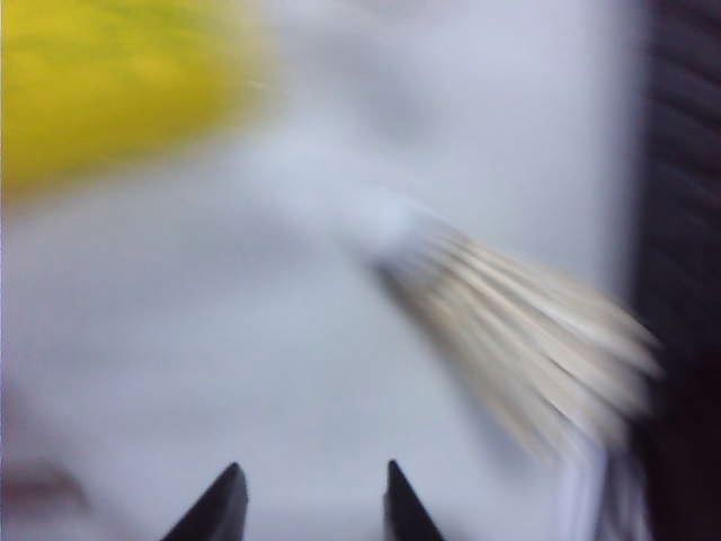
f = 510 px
farther of the spot at pixel (484, 521) and the spot at pixel (207, 308): spot at pixel (484, 521)
closer to viewer the spot at pixel (242, 375) vs the spot at pixel (496, 37): spot at pixel (242, 375)
3D dist the spot at pixel (207, 308) to the spot at pixel (352, 231) (centimeters): 5.7
